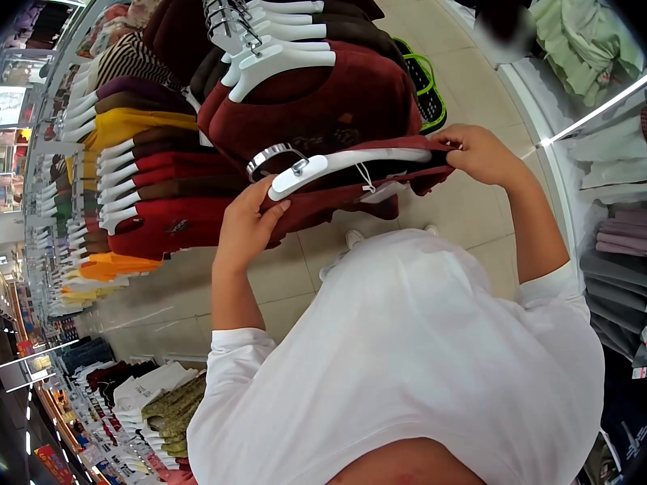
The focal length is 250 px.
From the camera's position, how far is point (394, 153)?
0.323m

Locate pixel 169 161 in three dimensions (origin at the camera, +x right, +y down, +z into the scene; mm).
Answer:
(-371, -201, 495)

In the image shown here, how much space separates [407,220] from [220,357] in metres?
1.163

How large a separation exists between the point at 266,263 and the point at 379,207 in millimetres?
966

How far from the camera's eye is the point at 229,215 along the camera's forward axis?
1.044 ft

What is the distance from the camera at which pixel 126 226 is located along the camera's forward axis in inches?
21.78

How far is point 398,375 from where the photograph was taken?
7.11 inches

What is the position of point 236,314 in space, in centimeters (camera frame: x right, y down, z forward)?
(-12.9, 10.6, 34.2)

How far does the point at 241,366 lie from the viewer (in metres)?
0.289

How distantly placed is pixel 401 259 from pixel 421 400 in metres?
0.192

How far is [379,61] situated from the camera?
1.004 ft

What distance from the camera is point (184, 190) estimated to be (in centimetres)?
50.0

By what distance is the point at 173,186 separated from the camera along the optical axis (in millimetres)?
487

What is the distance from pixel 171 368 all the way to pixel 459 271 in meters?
1.779

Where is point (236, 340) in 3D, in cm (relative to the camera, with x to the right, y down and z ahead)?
(-13.5, 15.1, 34.6)

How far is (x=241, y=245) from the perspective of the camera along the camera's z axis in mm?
313
